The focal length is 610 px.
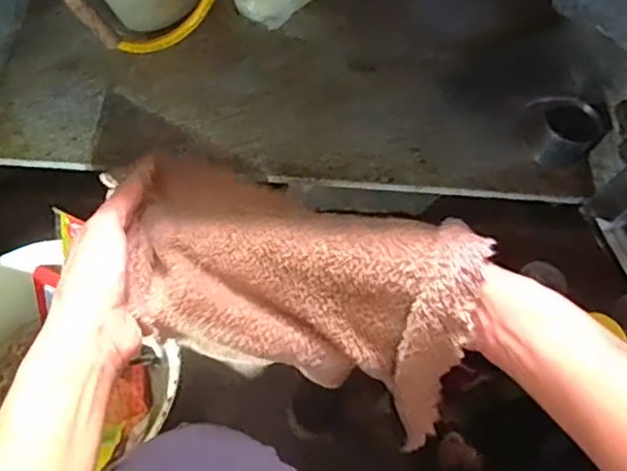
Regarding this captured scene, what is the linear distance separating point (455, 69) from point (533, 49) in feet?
0.356

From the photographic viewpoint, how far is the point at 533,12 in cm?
89.5

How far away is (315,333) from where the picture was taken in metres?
0.416

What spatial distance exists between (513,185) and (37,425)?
67.7cm

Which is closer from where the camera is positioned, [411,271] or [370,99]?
[411,271]

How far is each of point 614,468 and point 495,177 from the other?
49.9 cm

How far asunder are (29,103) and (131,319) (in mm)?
522

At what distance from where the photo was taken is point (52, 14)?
824mm

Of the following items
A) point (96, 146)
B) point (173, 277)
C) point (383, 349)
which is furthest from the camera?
point (96, 146)

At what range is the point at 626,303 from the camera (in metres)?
0.739

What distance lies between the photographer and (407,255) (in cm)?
39.7

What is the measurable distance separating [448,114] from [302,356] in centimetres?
50.0

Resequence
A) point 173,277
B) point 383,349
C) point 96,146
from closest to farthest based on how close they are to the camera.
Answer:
point 173,277, point 383,349, point 96,146

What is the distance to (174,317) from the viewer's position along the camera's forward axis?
0.389m

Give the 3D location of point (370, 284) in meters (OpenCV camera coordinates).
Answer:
(0.033, 0.029, 0.399)

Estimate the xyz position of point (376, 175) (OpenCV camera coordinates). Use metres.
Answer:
(0.075, -0.079, 0.790)

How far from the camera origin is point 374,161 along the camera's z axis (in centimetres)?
79.5

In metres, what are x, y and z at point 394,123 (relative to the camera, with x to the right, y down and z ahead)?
(0.101, -0.149, 0.819)

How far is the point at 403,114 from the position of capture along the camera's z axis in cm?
82.2

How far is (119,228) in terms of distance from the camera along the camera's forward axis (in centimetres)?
37.0

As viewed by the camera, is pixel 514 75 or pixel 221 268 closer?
pixel 221 268

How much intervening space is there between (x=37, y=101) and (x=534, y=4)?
27.98 inches

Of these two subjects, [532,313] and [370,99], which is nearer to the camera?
[532,313]
